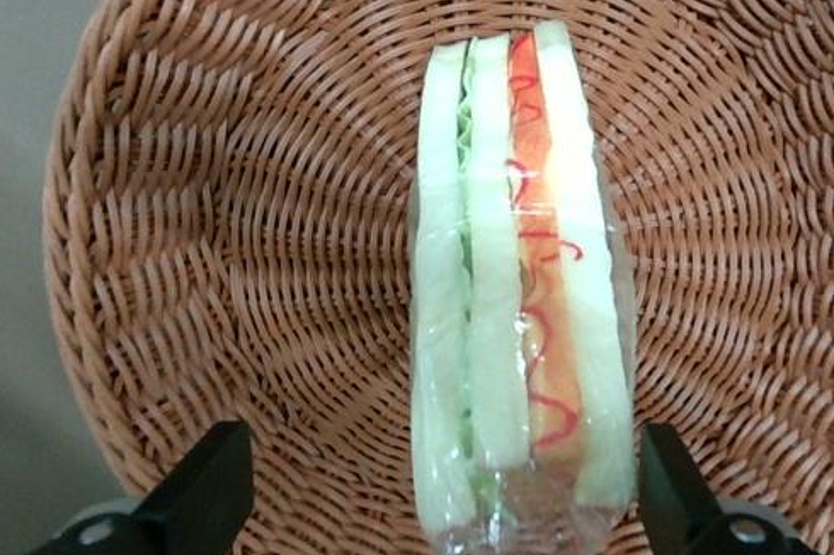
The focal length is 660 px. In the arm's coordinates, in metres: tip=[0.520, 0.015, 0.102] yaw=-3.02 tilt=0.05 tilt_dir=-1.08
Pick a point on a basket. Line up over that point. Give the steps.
Basket: at (776, 106)
Spot straight below the gripper: (450, 433)
Error right in the image ≈ 0.111 m
Error up in the image ≈ 0.083 m
Image right, in the arm's axes = (cos(yaw), sin(yaw)) = (cos(-3.02), sin(-3.02)) = (-0.993, -0.121)
Image up, in the arm's axes = (-sin(yaw), cos(yaw)) = (0.121, -0.993)
Move = error right * image right + error up * image up = 0.111 * (-0.993, -0.121) + 0.083 * (0.121, -0.993) = (-0.100, -0.096) m
Target = tip + move = (0.520, 0.015) + (-0.100, -0.096) = (0.420, -0.081) m
Length of the move = sqrt((-0.100)^2 + (-0.096)^2) = 0.139 m
Lined up before the move (within 0.02 m)? 0.139 >= 0.02, so no
